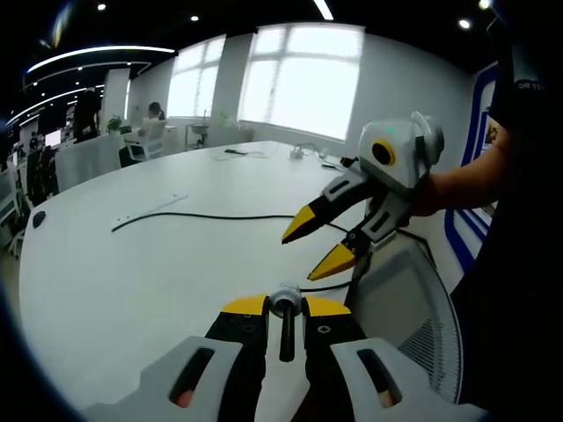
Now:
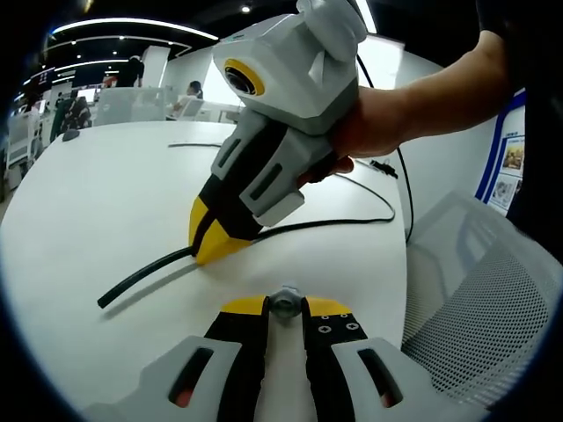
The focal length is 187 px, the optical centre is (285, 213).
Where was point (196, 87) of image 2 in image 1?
[156, 109]
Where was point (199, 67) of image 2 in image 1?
[160, 83]
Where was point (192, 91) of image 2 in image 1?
[152, 114]
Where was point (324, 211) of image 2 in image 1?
hidden
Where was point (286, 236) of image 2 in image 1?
hidden
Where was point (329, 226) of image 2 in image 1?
hidden
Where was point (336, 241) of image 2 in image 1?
hidden
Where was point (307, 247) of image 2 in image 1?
hidden
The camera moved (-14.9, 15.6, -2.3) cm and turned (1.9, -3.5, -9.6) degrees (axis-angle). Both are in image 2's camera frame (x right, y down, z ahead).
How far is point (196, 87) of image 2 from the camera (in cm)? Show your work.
In image 1: (156, 109)
Lens distortion: too large to triangulate
Estimated depth ≈ 216.0 cm
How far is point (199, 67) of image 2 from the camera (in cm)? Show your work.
In image 1: (160, 83)
Lens distortion: too large to triangulate
Estimated depth ≈ 368.5 cm
